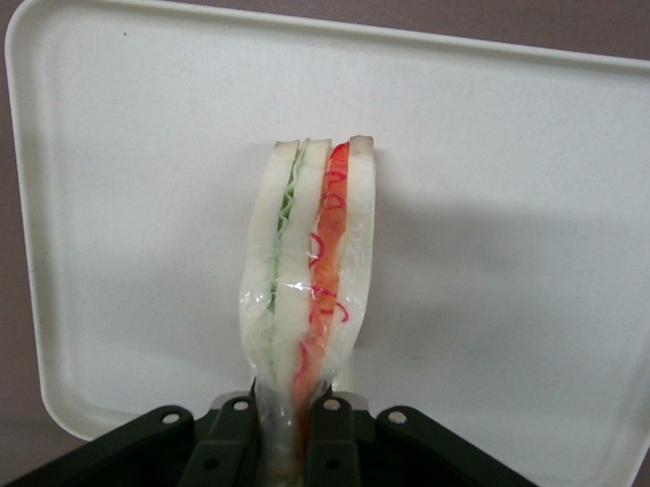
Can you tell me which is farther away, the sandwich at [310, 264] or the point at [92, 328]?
point at [92, 328]
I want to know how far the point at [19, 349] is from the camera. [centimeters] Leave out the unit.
26.1
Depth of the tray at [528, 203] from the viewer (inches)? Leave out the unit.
8.3
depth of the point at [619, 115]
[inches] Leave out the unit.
7.7
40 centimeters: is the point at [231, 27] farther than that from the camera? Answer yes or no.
No.
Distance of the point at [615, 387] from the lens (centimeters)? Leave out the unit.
23.6
